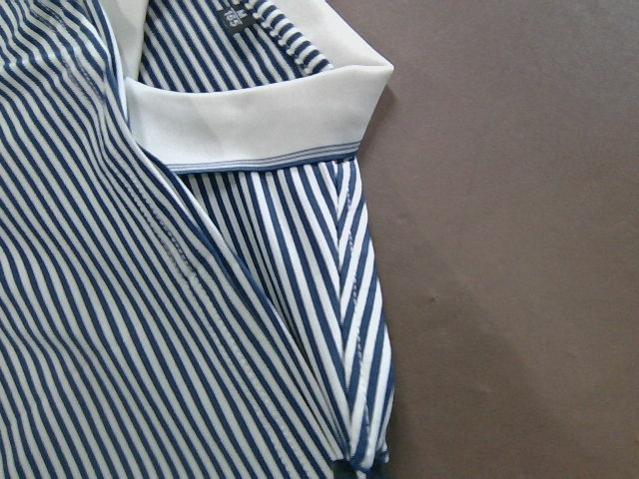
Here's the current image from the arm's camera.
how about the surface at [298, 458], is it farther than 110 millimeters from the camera yes
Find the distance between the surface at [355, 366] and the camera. 17.1 centimeters
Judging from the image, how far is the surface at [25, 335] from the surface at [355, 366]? 14.8 centimeters
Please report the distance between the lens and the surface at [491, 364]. 18.2 centimeters
